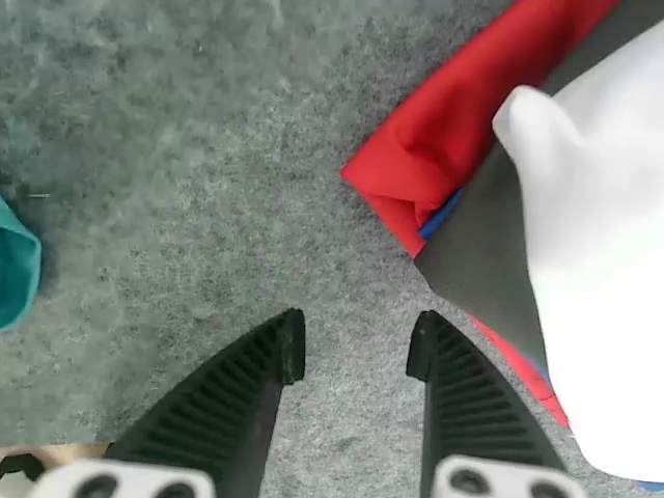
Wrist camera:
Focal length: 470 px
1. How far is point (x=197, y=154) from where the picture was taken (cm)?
18.9 cm
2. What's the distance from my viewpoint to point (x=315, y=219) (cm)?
20.2 cm
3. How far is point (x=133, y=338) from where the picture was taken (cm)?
21.3 cm
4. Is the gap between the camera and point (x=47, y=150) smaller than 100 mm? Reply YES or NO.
NO
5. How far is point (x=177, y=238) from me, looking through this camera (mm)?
200 mm
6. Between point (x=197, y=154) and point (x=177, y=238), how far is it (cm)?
3.7 cm
